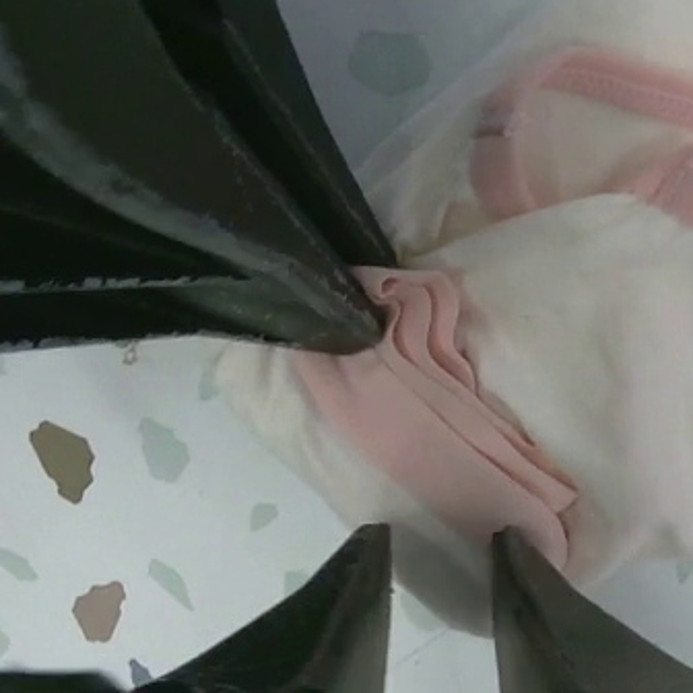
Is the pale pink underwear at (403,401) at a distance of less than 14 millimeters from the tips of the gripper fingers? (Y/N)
N

